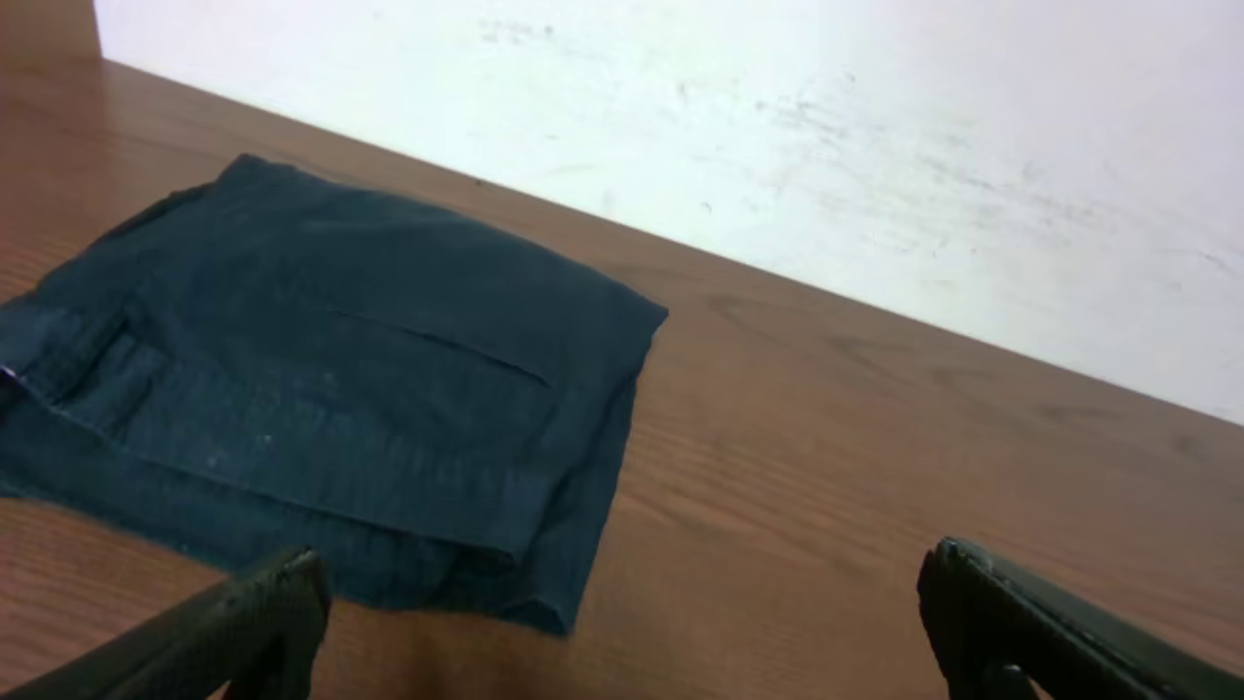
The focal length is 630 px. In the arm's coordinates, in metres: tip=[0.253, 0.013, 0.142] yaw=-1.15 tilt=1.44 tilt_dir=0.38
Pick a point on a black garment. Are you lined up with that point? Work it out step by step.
Black garment: pixel (325, 372)
Spot straight below the gripper: below the picture
Offset right in the picture ≈ -0.100 m
Offset up in the picture ≈ 0.159 m
Picture right, in the arm's axes = (cos(yaw), sin(yaw)) = (cos(-1.15), sin(-1.15)) = (0.408, -0.913)
Picture up, in the arm's axes = (-sin(yaw), cos(yaw)) = (0.913, 0.408)
Move = offset right * picture right + offset up * picture up = -0.100 * (0.408, -0.913) + 0.159 * (0.913, 0.408) = (0.104, 0.156) m
Target = tip + move = (0.253, 0.013) + (0.104, 0.156) = (0.357, 0.169) m
Length of the move = sqrt(0.104^2 + 0.156^2) = 0.187 m
Lined up (within 0.02 m)? 0.187 >= 0.02, so no
